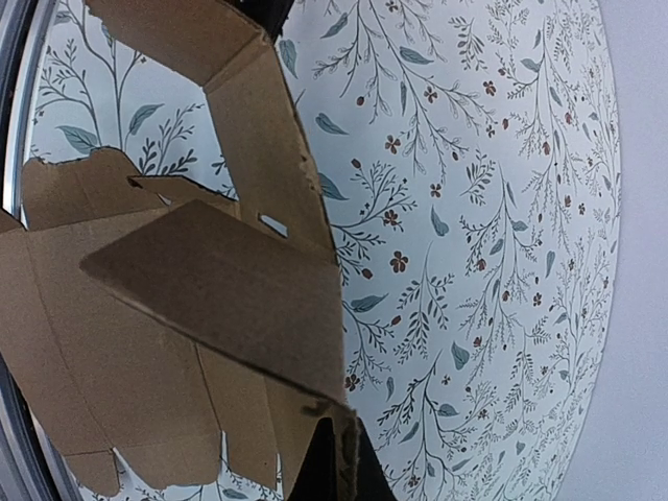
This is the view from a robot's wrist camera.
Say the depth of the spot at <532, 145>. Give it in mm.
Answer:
334 mm.
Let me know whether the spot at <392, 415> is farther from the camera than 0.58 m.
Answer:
Nope.
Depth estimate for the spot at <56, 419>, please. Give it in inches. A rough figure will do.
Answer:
7 in.
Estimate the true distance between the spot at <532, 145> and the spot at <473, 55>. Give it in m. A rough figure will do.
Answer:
0.12 m.
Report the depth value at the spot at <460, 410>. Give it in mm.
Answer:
330 mm.
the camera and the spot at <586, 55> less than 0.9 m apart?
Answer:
Yep.
